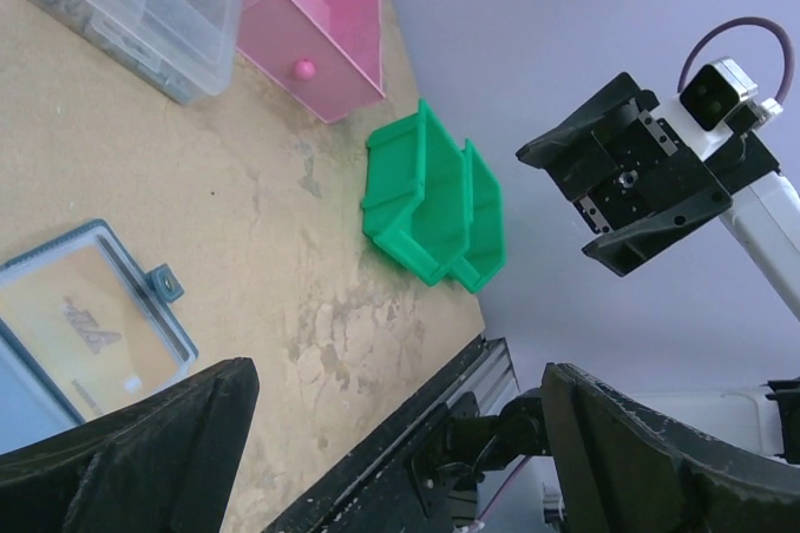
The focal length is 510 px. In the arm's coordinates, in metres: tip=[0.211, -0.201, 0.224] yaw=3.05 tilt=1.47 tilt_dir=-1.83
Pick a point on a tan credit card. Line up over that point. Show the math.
Tan credit card: at (71, 313)
Going straight down, the gripper lands at: (21, 451)
Offset right in the image ~ -0.011 m (as if seen from straight overhead; perspective puts the point's pixel right of the landing spot)
Offset up in the image ~ 0.065 m
Image right, in the arm's axes = (cos(yaw), sin(yaw)) = (cos(3.05), sin(3.05)) = (-0.996, 0.091)
Image up, in the arm's axes = (-sin(yaw), cos(yaw)) = (-0.091, -0.996)
Move = offset right * image right + offset up * image up = -0.011 * (-0.996, 0.091) + 0.065 * (-0.091, -0.996) = (0.005, -0.066) m
Target = tip + move = (0.211, -0.201) + (0.005, -0.066) = (0.216, -0.267) m
Distance to move = sqrt(0.005**2 + (-0.066)**2) = 0.066 m
Lined up before the move (within 0.02 m)? 0.066 >= 0.02, so no
